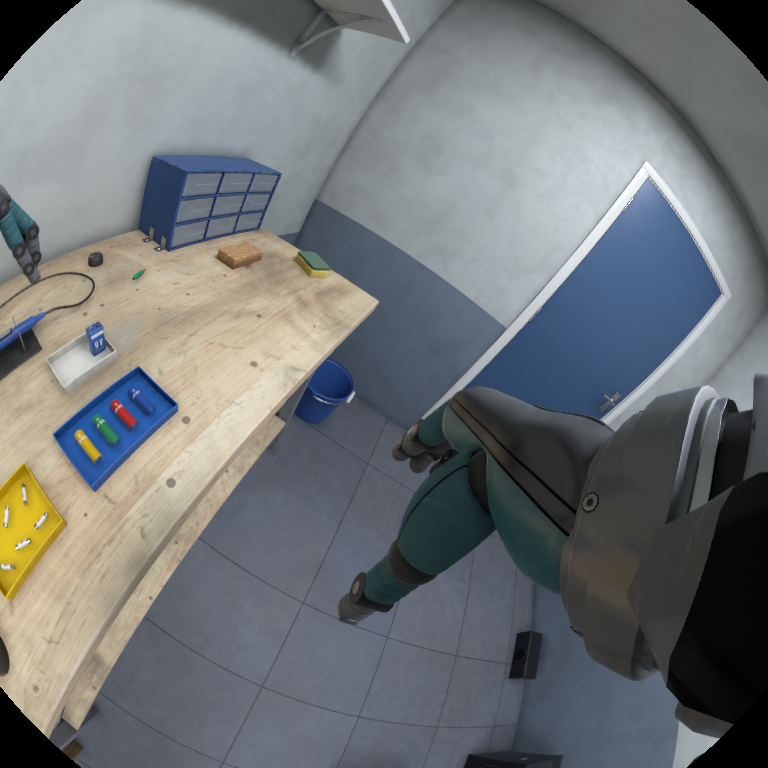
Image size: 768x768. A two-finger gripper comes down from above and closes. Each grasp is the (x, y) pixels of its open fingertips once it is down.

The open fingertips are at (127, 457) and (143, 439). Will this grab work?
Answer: No

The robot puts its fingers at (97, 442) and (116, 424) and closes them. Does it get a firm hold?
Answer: Yes

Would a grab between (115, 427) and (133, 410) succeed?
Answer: Yes

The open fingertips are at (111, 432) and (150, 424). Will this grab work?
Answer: No

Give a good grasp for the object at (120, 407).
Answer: [[115, 426], [133, 410]]

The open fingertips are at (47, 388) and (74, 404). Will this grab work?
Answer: No

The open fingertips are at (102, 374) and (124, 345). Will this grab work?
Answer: No

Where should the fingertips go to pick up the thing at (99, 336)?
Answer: [[82, 358], [117, 338]]

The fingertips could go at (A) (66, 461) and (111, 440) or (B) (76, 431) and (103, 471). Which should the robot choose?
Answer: B

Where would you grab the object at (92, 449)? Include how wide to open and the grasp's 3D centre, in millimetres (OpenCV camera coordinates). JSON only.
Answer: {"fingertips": [[79, 460], [98, 440]], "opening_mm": 37, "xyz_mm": [-346, 78, 215]}

